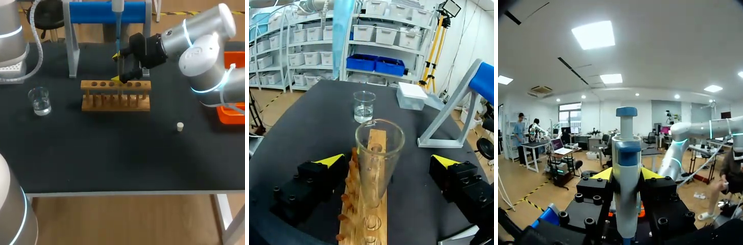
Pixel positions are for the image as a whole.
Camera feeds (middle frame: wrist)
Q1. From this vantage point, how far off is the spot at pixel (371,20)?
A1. The distance from the camera to the spot at pixel (371,20) is 1.44 meters.

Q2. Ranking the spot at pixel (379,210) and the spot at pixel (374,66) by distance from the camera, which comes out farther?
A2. For the spot at pixel (379,210) versus the spot at pixel (374,66), the deeper object is the spot at pixel (374,66).

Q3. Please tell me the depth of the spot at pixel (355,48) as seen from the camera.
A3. The estimated depth of the spot at pixel (355,48) from the camera is 1.90 meters.

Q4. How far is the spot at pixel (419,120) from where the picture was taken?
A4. The range from the camera to the spot at pixel (419,120) is 0.41 meters.

